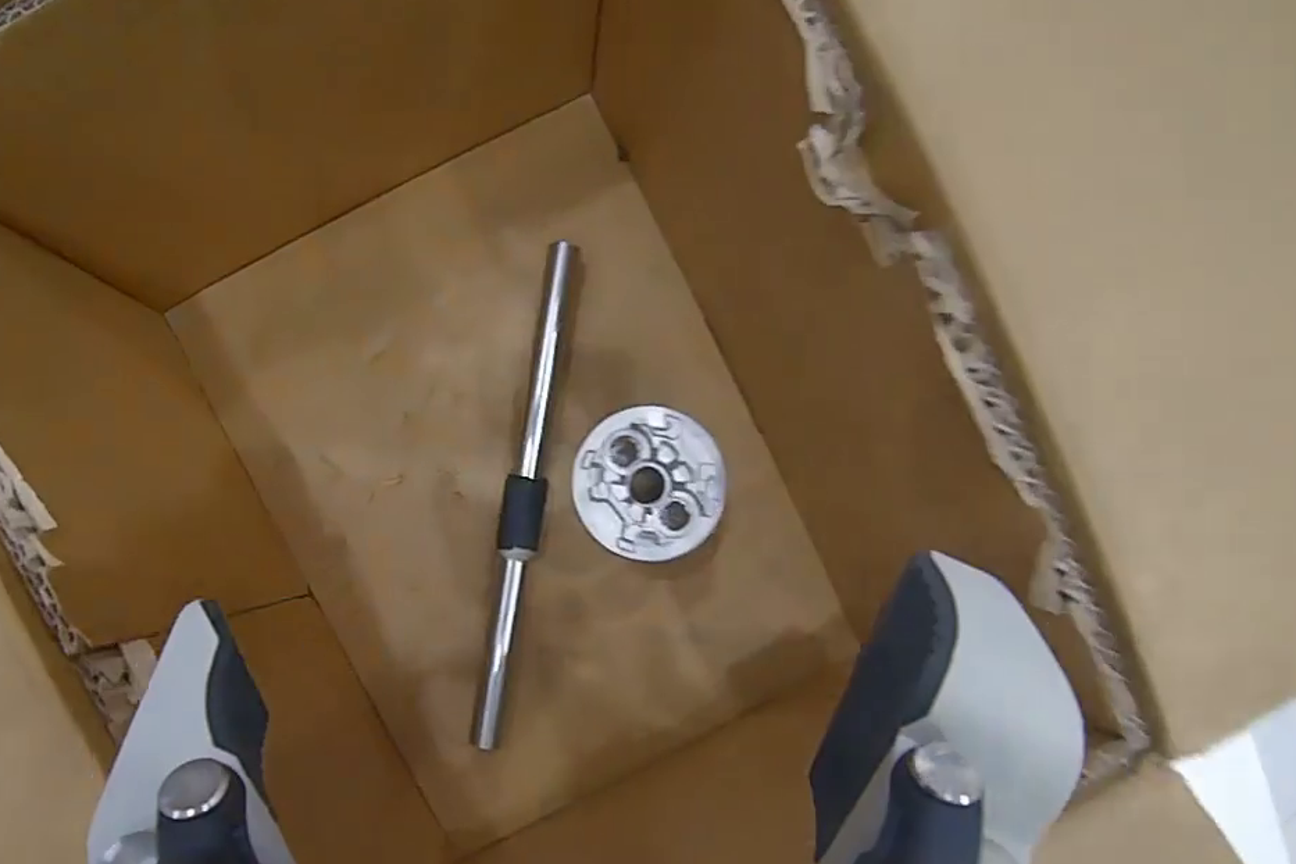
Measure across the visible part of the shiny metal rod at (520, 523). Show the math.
Real size ≈ 22.6 cm
Endpoints: (490, 749), (559, 241)
Size in pixels = √((559 - 490)² + (749 - 241)²) = 513 px
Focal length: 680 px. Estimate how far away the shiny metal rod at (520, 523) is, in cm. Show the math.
Depth = focal length · real size / size in pixels = 680 · 22.6 / 513 = 30.0 cm
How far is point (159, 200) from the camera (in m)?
0.24
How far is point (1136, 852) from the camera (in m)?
0.16
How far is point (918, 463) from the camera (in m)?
0.20
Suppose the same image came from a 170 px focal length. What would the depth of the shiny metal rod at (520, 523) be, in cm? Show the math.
Depth = focal length · real size / size in pixels = 170 · 22.6 / 513 = 7.5 cm
